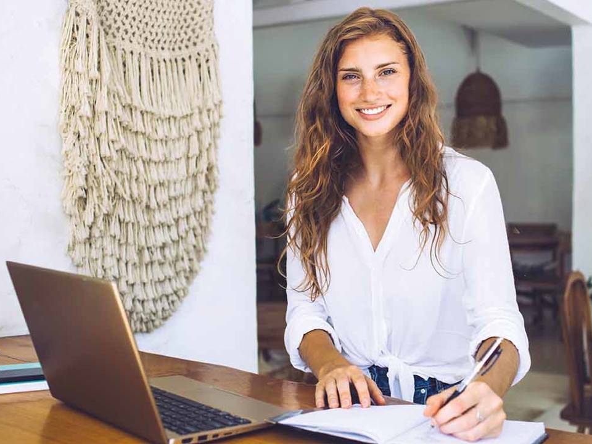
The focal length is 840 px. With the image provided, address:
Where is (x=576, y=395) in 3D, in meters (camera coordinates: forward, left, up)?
(3.10, -1.04, -0.65)

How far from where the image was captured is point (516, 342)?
145cm

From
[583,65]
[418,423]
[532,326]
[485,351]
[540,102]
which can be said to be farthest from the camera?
[540,102]

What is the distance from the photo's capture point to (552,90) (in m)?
9.47

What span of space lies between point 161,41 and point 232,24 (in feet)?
1.01

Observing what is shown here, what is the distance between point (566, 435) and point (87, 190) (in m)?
1.20

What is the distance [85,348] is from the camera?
45.7 inches

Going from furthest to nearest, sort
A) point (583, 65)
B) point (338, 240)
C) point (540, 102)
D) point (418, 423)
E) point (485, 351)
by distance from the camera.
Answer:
1. point (540, 102)
2. point (583, 65)
3. point (338, 240)
4. point (485, 351)
5. point (418, 423)

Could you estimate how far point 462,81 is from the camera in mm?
9118

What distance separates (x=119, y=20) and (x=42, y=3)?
19cm

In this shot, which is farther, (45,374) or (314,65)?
(314,65)

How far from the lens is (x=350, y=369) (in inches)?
55.6

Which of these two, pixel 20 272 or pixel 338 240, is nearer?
pixel 20 272

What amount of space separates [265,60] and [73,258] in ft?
25.0

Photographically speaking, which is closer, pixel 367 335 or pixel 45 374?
pixel 45 374

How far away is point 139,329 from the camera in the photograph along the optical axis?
6.88ft

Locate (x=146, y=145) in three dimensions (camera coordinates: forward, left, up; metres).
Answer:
(2.06, 0.36, 0.19)

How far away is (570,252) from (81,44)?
7559 millimetres

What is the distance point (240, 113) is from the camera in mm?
2372

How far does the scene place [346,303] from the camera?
169cm

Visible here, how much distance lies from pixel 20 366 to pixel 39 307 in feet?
1.07

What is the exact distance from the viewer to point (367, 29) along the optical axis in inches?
65.4

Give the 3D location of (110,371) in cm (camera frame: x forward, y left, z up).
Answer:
(111, 24, -20)
